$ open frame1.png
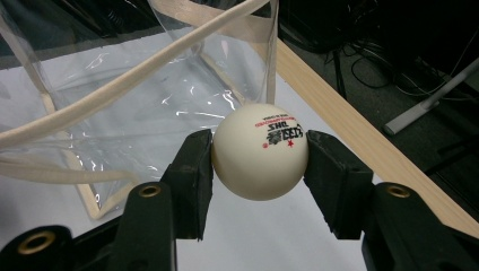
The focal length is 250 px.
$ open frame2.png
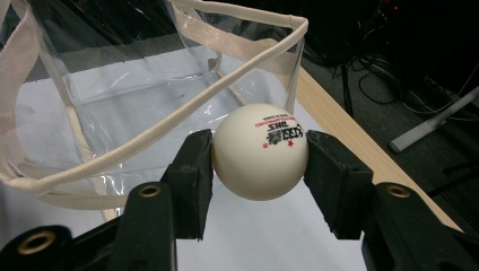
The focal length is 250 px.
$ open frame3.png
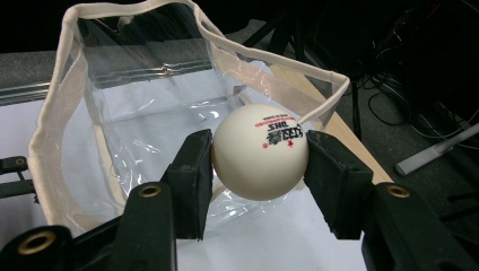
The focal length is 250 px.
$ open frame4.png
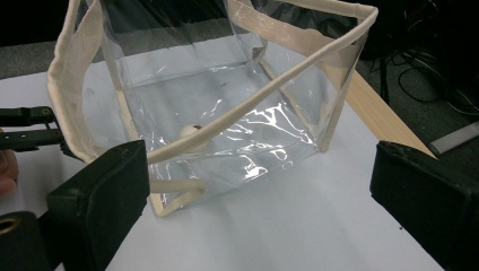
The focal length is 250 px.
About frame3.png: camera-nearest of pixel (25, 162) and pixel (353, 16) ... pixel (25, 162)
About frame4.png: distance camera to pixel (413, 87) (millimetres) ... 1404
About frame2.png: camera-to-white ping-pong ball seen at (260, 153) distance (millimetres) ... 80
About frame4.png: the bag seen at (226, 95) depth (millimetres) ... 390
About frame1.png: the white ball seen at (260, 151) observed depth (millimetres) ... 79
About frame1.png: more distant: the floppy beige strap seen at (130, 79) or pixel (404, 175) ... pixel (404, 175)
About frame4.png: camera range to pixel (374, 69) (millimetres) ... 1450
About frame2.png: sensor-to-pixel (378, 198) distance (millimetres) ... 65
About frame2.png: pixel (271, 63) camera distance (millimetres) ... 254
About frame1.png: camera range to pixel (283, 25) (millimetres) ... 1590
